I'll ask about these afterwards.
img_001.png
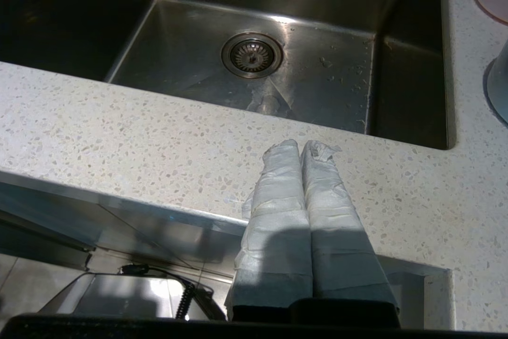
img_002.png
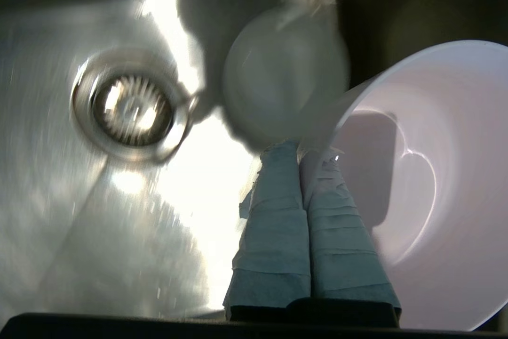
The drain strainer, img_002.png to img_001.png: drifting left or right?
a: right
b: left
a
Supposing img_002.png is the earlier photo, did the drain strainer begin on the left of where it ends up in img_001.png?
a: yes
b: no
a
